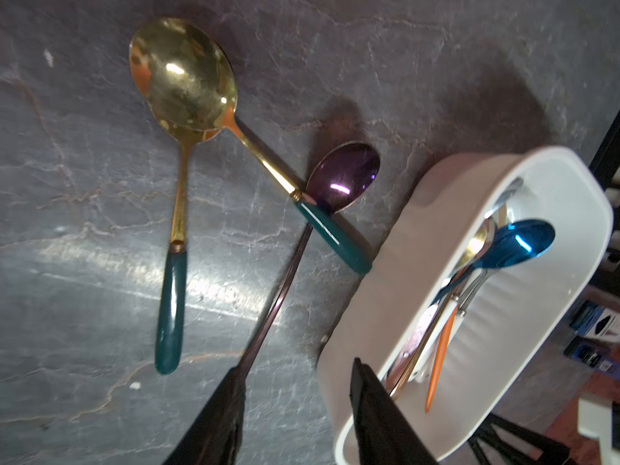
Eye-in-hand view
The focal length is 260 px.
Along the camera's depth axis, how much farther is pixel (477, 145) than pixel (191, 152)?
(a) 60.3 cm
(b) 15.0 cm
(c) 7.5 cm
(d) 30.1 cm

c

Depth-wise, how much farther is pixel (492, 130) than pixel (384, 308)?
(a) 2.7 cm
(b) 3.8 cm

b

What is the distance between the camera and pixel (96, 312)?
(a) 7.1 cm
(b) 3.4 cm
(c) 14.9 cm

c

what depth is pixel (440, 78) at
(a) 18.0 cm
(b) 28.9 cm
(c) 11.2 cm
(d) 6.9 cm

a

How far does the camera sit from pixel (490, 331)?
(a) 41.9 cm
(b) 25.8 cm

b

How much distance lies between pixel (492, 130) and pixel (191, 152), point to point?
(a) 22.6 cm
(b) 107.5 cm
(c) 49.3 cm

a

